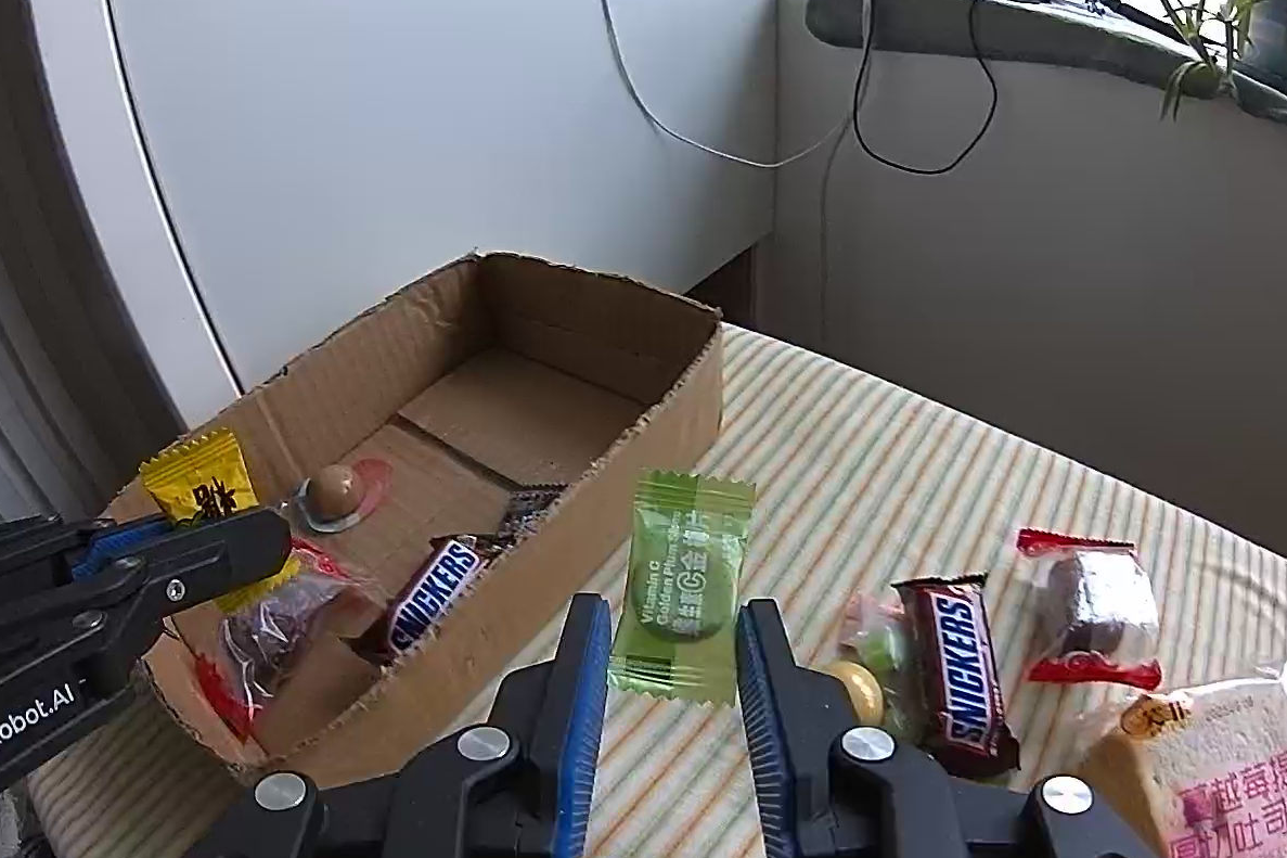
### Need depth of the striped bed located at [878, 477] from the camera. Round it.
approximately 29 centimeters

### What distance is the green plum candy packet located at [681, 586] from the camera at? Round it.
approximately 12 centimeters

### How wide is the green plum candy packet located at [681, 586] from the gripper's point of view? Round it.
approximately 2 centimeters

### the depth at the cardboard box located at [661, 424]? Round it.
approximately 24 centimeters

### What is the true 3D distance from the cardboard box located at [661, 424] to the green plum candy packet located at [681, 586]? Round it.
approximately 12 centimeters

